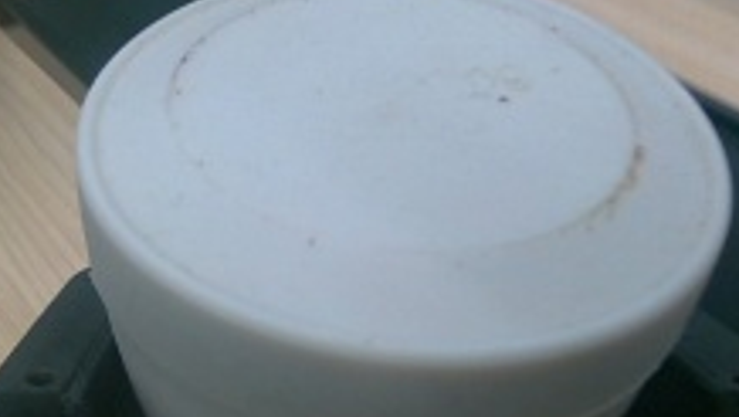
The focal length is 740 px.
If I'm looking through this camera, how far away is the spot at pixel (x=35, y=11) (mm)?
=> 314mm
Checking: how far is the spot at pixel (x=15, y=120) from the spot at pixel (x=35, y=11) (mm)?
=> 68mm
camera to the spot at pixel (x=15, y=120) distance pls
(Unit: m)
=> 0.271m
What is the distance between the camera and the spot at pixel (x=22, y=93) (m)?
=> 0.285m
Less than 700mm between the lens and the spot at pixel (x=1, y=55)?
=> yes
